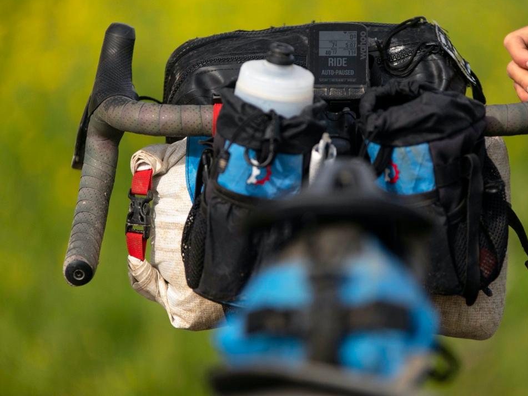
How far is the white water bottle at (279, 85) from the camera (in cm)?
563.6
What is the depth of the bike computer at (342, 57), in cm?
585.7
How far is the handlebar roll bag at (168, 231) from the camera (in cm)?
589.8
